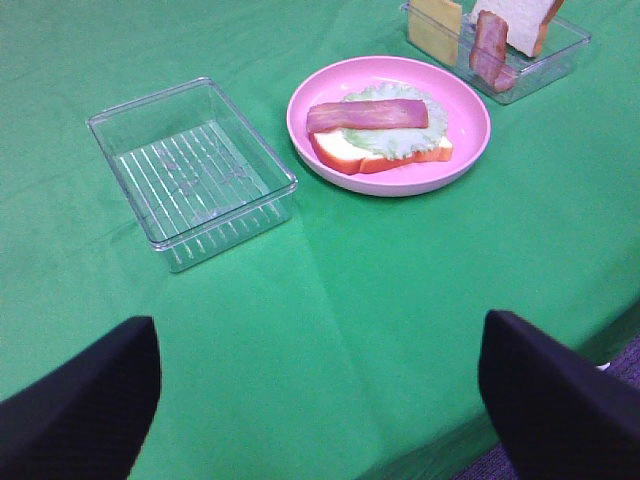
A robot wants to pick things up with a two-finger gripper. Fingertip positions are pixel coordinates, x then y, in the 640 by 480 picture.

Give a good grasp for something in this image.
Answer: [[122, 231], [157, 211]]

